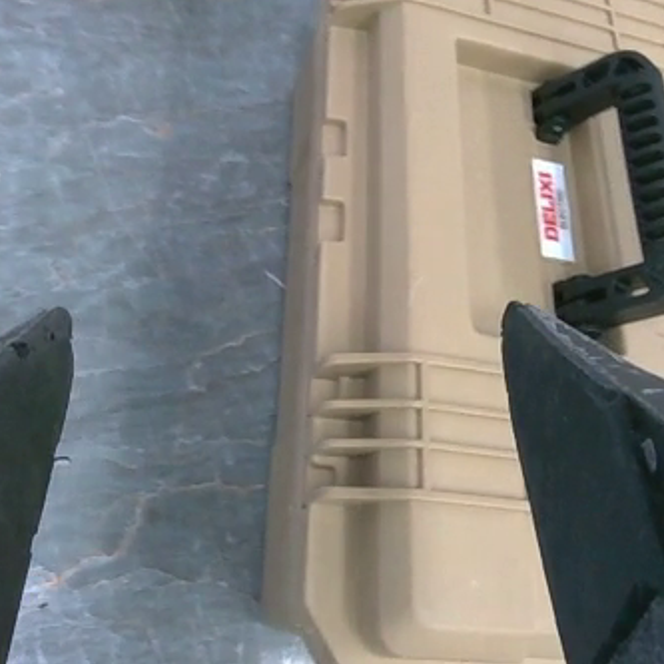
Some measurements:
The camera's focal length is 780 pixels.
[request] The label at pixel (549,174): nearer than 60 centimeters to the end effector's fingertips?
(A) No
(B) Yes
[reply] (B)
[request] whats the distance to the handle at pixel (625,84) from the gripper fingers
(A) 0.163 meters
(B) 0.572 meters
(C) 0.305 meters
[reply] (C)
